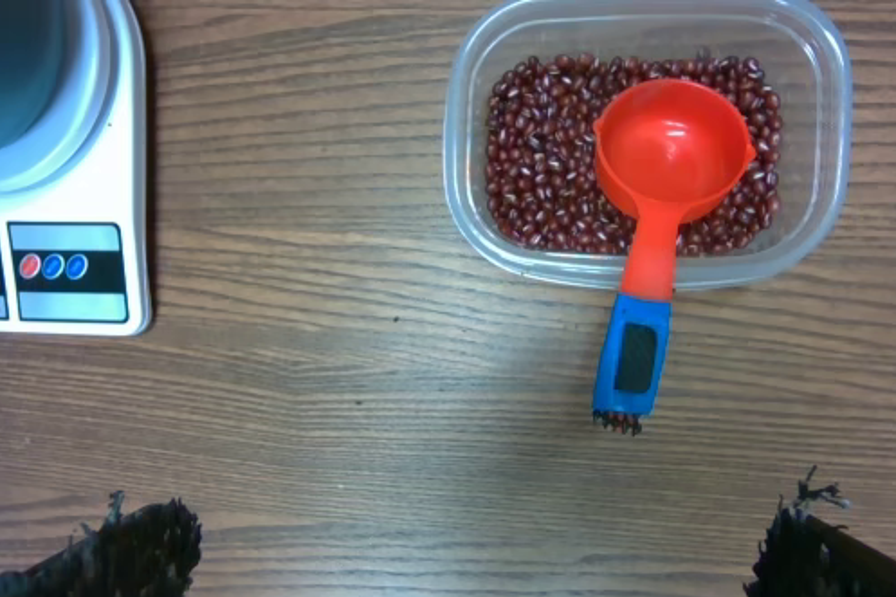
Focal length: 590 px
how long is the thing, the blue handle near (x=622, y=390) Roughly 1.7 inches
